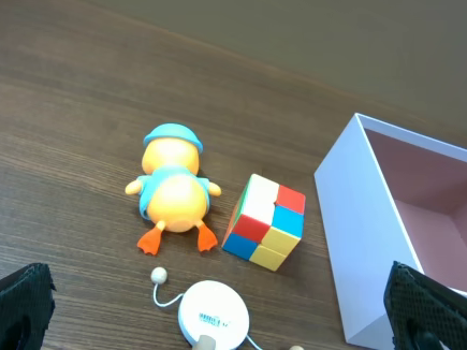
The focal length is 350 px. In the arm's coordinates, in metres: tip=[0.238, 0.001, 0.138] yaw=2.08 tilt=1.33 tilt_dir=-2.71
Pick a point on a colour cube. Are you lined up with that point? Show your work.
Colour cube: at (266, 221)
Spot straight below the gripper: below the picture
Gap right in the picture ≈ 0.070 m
Gap up in the picture ≈ 0.118 m
Picture right, in the arm's axes = (cos(yaw), sin(yaw)) = (cos(2.08), sin(2.08)) = (-0.487, 0.873)
Picture up, in the arm's axes = (-sin(yaw), cos(yaw)) = (-0.873, -0.487)
Move = gap right * picture right + gap up * picture up = 0.070 * (-0.487, 0.873) + 0.118 * (-0.873, -0.487) = (-0.137, 0.004) m
New position = tip + move = (0.238, 0.001) + (-0.137, 0.004) = (0.101, 0.005) m
Length of the move = sqrt((-0.137)^2 + 0.004^2) = 0.137 m
Lined up (within 0.02 m)? 0.137 >= 0.02, so no
